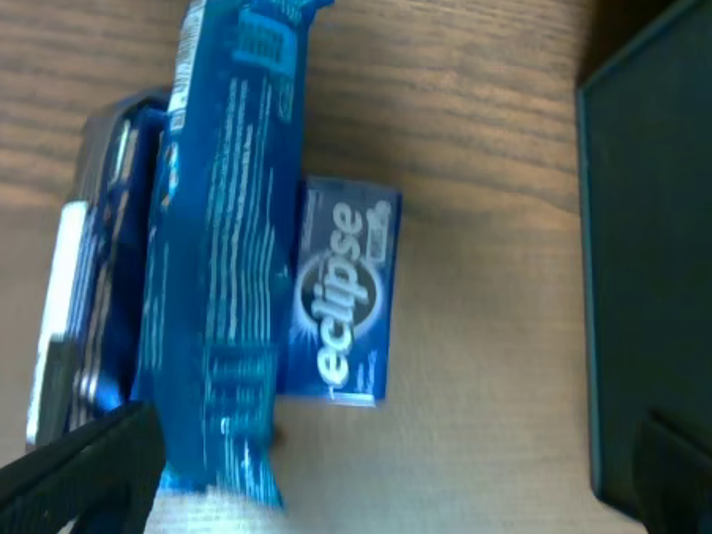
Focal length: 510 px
[request] If your gaze crosses the photo side to side and lands on the blue Eclipse gum pack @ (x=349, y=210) later than the long blue wrapper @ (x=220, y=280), which edge is it heading toward, left or right? Format: JSON
[reply] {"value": "right"}
[request] If the camera photo were rotated 180 degrees, which side of the long blue wrapper would the blue Eclipse gum pack appear on: right or left? Format: JSON
[reply] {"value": "left"}
